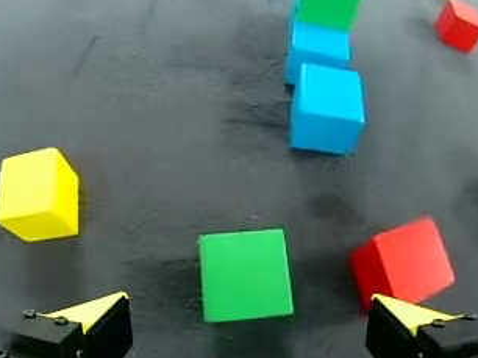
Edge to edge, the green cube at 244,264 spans 3.0 cm.
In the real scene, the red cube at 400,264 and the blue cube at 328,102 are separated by 7.6 cm, point to point.
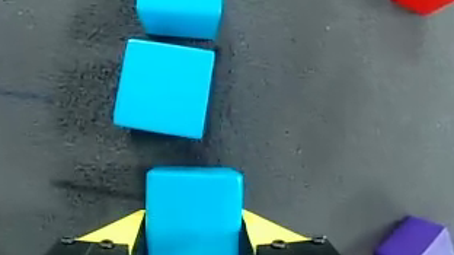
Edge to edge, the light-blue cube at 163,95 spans 3.0 cm.
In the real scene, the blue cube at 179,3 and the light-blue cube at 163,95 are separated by 3.3 cm, point to point.
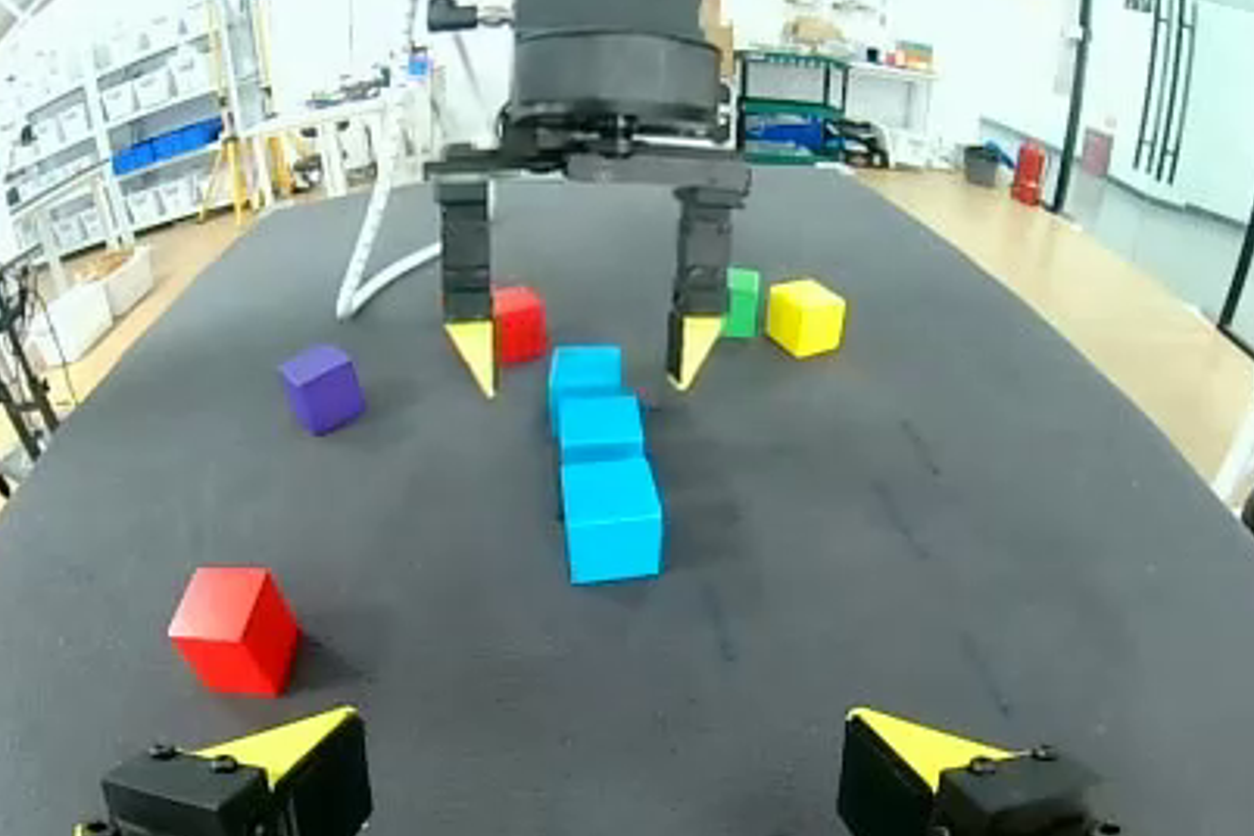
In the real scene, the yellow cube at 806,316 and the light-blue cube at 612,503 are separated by 17.9 cm, point to point.
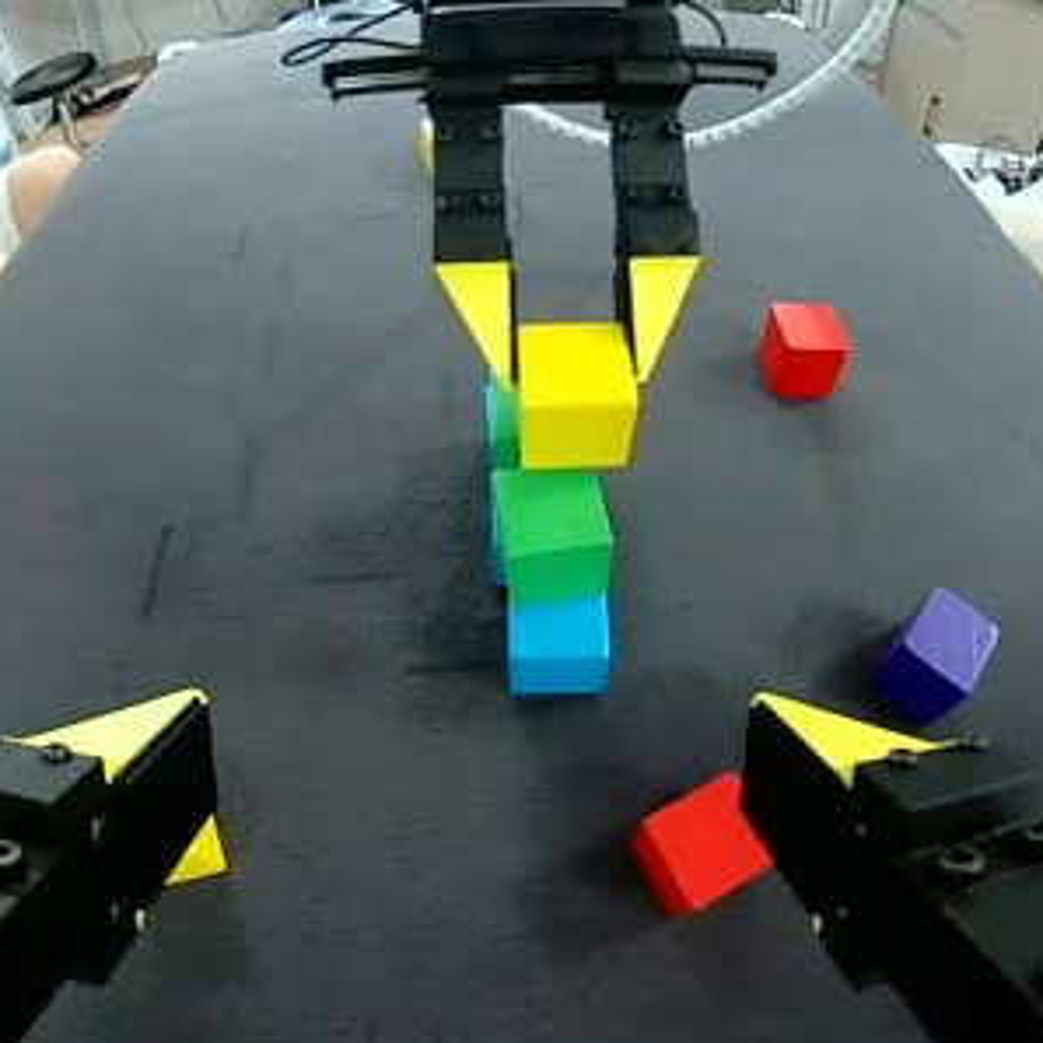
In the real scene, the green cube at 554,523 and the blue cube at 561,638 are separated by 3.6 cm, point to point.
